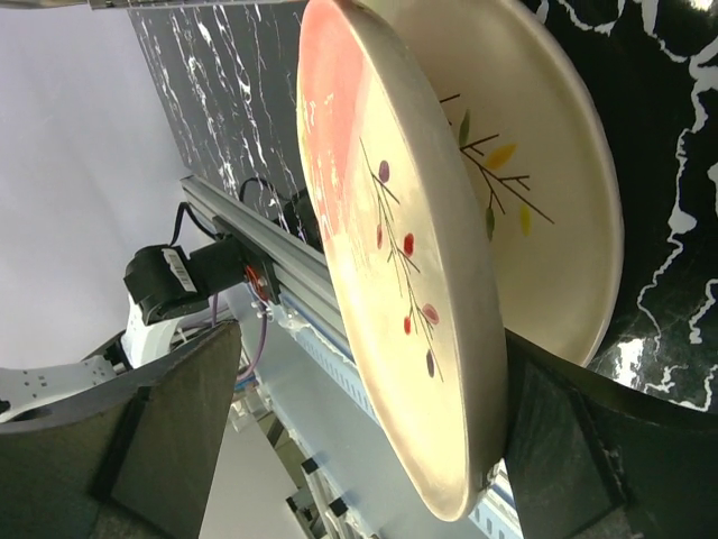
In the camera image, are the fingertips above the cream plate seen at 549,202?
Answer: no
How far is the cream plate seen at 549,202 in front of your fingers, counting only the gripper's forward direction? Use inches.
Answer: about 1.4 in
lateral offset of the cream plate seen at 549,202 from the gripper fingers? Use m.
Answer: 0.066 m to the right
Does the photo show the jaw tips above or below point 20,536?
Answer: above
